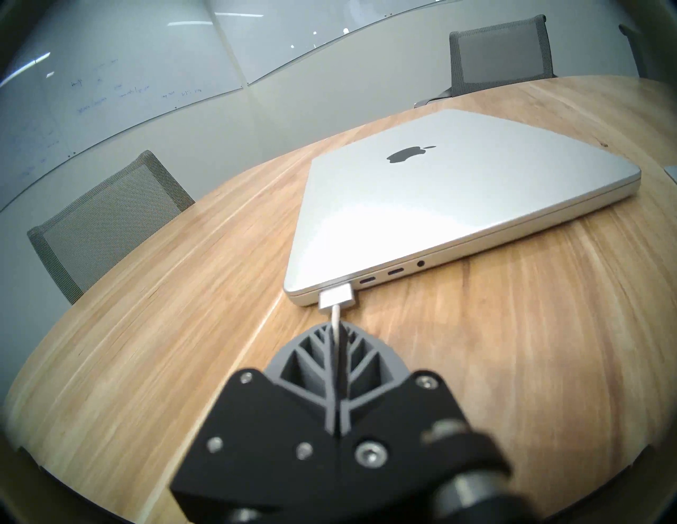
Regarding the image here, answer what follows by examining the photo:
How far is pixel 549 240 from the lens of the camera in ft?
0.38

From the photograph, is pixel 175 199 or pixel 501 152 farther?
pixel 175 199

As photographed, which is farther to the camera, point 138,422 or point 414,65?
point 414,65

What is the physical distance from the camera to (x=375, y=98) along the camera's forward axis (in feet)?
6.69

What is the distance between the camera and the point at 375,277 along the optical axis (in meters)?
0.13

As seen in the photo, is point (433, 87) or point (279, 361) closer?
point (279, 361)

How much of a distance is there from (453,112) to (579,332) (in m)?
0.31

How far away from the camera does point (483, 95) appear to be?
43.7 centimetres

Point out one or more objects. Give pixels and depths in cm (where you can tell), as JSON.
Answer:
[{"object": "charging cable", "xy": [335, 322]}, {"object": "MacBook", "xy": [458, 190], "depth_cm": 14.8}]

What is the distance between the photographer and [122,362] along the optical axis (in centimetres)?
17.1

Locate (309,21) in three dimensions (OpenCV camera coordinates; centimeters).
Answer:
(-20.8, -189.1, 180.2)

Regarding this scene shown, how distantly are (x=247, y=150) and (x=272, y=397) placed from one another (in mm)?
2578

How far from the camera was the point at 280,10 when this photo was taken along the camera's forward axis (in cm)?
179.2

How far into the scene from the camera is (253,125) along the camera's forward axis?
94.09 inches

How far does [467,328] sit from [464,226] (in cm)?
4.9

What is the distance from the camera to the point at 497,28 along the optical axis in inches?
31.90

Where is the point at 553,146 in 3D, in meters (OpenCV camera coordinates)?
(0.149, -0.074, 0.149)

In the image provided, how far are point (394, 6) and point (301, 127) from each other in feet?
4.15
